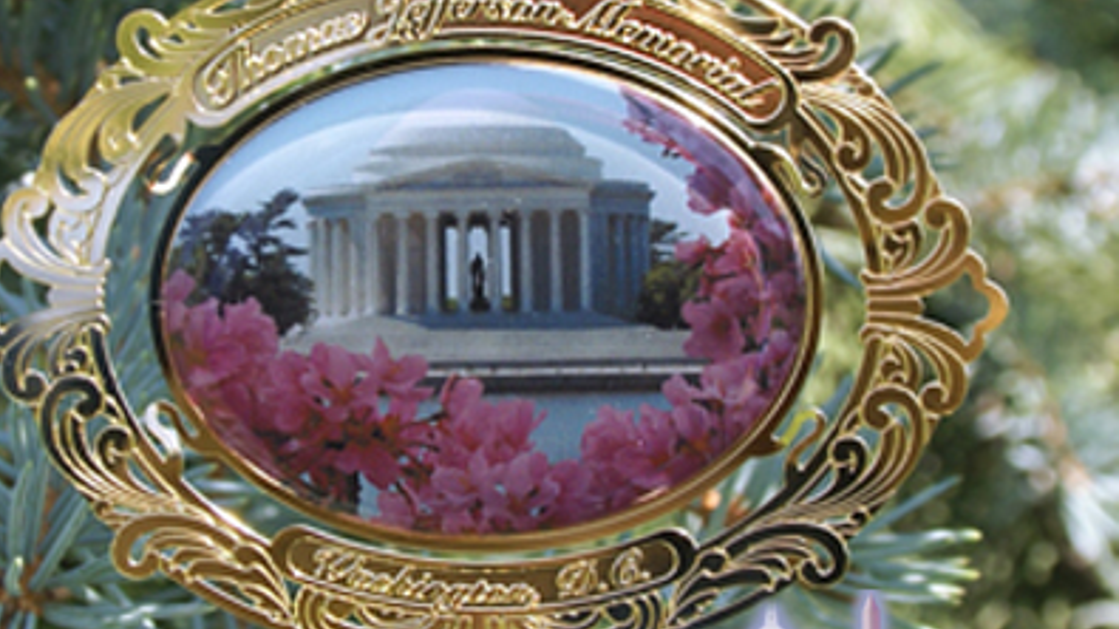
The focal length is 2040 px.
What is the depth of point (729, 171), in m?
0.160
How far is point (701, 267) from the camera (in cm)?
15.9
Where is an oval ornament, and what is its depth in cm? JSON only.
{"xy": [477, 296], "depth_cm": 16.0}
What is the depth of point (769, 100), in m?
0.162
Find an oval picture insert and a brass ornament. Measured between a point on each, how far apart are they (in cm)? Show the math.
Oval picture insert: at (483, 301), depth ≈ 16.0 cm
Brass ornament: at (451, 26), depth ≈ 16.2 cm
Gap across the image ≈ 2.2 cm
Depth gap = 16.2 - 16.0 = 0.2 cm
Total distance = √(gap across the image² + depth gap²) = √(2.2² + 0.2²) = 2.2 cm
